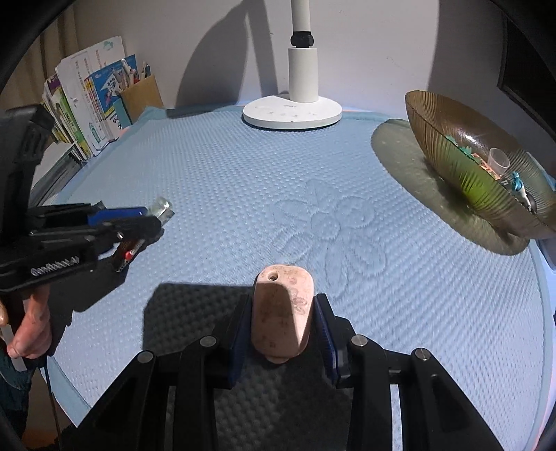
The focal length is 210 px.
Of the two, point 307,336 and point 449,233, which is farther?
point 449,233

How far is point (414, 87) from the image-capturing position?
10.17 inches

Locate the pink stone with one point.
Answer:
(282,314)

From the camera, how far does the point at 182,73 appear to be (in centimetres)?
34.6

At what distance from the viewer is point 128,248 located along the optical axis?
0.477 ft

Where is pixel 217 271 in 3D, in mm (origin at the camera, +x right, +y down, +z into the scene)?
(-44, 20, 144)

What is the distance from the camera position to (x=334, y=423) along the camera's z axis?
0.083 m

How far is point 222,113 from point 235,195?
0.775 feet

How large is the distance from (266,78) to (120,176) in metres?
0.332

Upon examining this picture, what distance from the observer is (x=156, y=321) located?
0.123 m

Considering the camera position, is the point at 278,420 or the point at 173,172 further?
the point at 173,172

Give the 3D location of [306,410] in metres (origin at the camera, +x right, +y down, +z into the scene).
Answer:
(0.014, 0.091, 0.090)

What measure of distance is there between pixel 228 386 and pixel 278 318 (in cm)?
5.1

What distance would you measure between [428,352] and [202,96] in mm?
575

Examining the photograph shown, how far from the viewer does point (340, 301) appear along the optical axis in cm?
12.7

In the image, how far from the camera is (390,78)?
265 millimetres

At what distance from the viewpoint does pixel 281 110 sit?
0.277m

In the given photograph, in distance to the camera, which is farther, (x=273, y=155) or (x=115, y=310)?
(x=273, y=155)
